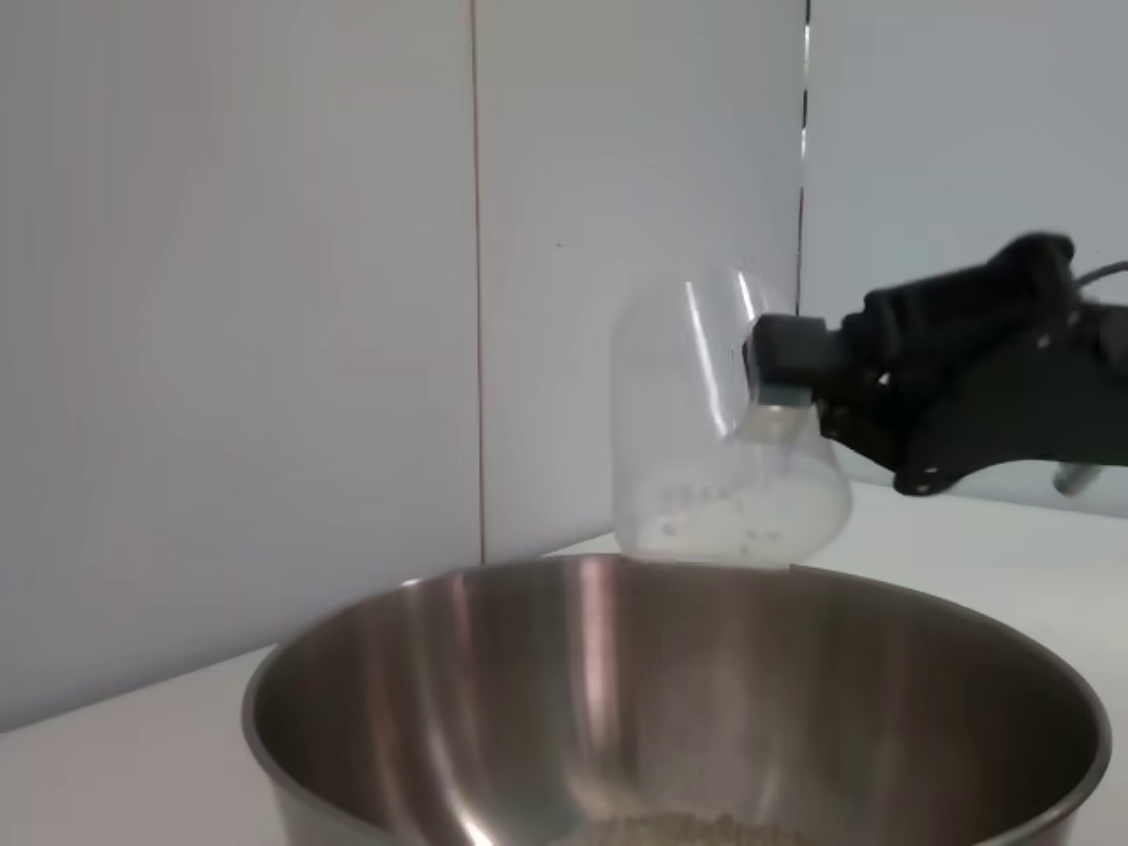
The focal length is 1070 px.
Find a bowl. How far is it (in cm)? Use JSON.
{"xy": [531, 704], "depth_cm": 36.1}
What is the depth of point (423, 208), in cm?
61.2
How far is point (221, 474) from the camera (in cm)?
53.5
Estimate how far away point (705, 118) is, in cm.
80.6
